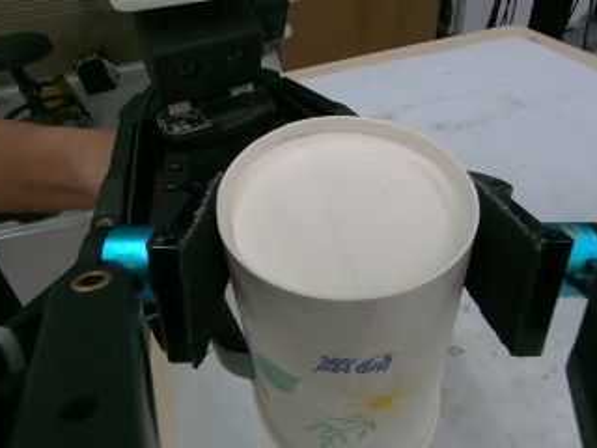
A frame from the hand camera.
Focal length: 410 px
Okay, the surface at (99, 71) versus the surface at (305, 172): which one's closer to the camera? the surface at (305, 172)
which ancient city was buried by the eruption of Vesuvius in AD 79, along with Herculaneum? Pompeii
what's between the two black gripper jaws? An upside-down white cup with a floral print is between the jaws.
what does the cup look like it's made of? Paper
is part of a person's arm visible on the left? Yes, a bare arm is visible at the left edge.
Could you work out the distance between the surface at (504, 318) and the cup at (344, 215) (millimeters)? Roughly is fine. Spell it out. thirty-eight millimetres
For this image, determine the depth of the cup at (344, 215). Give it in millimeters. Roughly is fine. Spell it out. eighty-three millimetres
